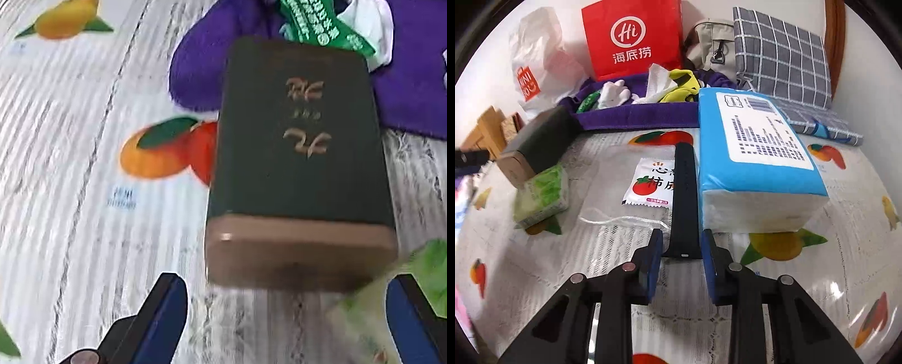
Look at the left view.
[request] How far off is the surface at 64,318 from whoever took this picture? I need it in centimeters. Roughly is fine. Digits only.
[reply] 19
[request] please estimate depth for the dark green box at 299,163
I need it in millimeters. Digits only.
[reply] 165
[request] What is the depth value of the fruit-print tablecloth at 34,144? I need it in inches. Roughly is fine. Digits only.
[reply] 10
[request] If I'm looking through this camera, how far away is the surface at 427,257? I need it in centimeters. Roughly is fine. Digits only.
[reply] 18
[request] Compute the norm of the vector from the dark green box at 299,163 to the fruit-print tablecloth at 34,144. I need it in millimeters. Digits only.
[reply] 176
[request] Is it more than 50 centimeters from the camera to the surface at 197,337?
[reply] nope
